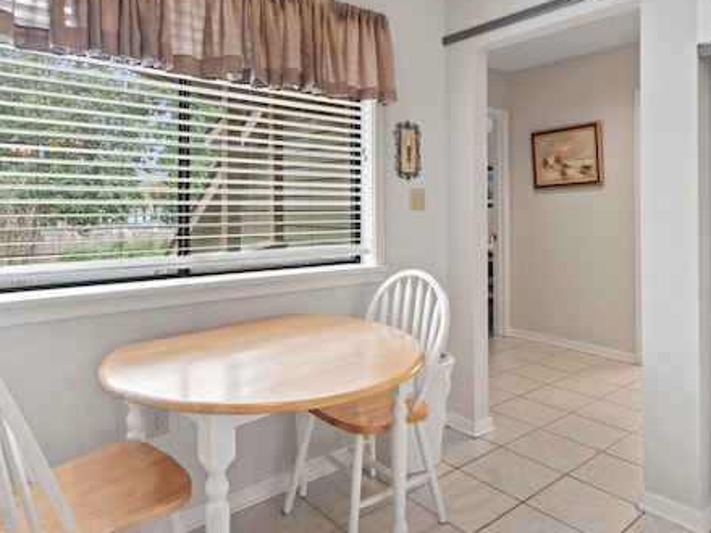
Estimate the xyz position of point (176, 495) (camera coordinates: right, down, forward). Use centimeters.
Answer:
(-45, 58, 134)

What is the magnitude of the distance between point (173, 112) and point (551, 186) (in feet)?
11.0

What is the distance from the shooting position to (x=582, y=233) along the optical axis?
13.8 ft

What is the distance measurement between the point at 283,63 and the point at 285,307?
101 centimetres

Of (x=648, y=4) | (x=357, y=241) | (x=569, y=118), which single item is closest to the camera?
(x=648, y=4)

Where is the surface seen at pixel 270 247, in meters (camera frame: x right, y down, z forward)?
(-0.37, -0.08, 2.29)

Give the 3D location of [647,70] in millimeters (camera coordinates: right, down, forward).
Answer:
(1144, -771, 1997)

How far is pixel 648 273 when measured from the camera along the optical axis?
6.75ft

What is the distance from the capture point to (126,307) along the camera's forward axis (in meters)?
1.82

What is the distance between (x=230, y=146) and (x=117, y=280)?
681mm

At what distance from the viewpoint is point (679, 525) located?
200 centimetres

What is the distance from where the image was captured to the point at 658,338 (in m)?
2.04

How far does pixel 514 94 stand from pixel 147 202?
12.1ft

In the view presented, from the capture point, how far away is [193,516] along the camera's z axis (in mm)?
2038

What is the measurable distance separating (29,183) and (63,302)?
40cm

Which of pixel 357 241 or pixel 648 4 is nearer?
pixel 648 4

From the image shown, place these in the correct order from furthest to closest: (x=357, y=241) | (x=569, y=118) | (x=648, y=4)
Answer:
(x=569, y=118)
(x=357, y=241)
(x=648, y=4)

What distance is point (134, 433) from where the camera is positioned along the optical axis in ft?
5.46

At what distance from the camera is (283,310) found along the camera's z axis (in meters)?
2.26

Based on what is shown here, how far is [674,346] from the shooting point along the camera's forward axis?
1998 millimetres

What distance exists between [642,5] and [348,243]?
5.19 feet

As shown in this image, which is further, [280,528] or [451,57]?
[451,57]

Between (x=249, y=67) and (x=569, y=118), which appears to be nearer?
(x=249, y=67)
